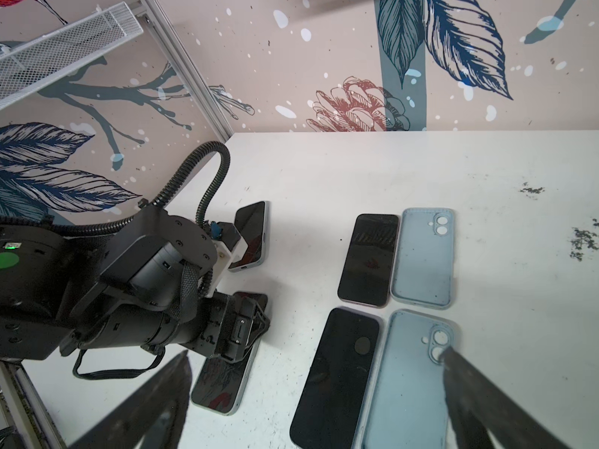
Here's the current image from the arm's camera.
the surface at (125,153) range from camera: 0.68 meters
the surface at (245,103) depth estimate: 0.75 meters
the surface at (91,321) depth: 0.21 meters
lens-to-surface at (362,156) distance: 0.54 meters
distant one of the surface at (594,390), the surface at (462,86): the surface at (462,86)
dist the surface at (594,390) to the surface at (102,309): 0.43 meters
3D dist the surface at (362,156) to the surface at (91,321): 0.49 meters
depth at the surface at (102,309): 0.21 meters
